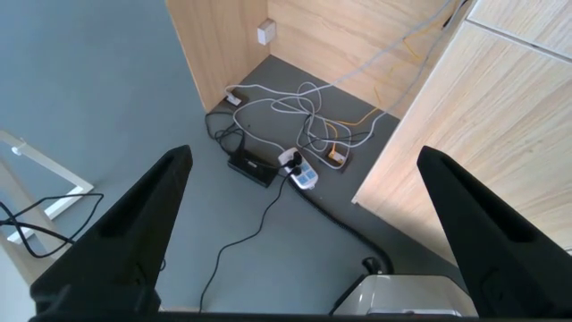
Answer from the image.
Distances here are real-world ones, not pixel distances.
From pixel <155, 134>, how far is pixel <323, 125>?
Estimated: 67.5 centimeters.
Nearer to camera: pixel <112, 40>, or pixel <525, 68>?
Pixel <525, 68> is closer to the camera.
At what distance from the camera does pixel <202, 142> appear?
Somewhere near 118.6 centimeters.
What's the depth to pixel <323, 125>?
It's 121.6 centimeters away.
